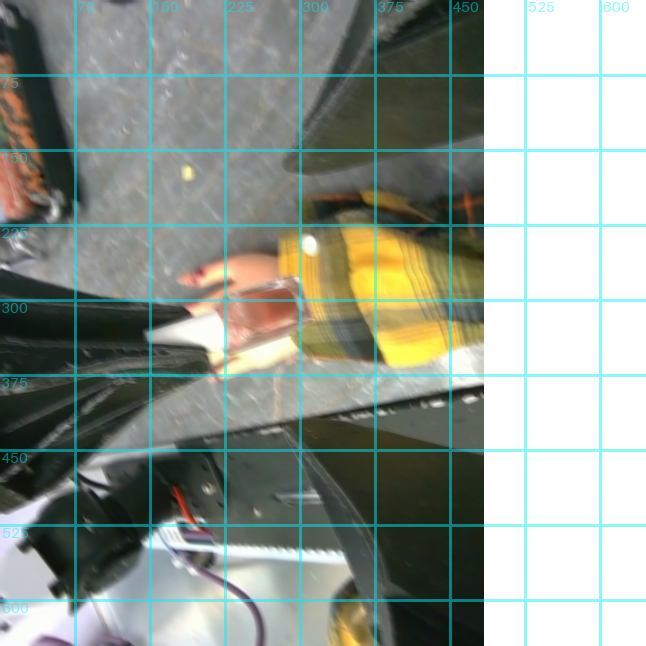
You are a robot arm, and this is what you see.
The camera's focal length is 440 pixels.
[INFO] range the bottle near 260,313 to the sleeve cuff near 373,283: 9.8cm
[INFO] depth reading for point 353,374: 32.5cm
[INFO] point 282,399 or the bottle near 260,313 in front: The bottle near 260,313
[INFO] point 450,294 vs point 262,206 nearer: Point 450,294
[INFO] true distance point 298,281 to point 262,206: 16.5cm
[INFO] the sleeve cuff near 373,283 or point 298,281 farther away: The sleeve cuff near 373,283
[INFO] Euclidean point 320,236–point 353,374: 11.7cm
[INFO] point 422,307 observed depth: 23.1cm
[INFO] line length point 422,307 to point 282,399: 16.9cm
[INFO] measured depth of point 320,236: 26.0cm
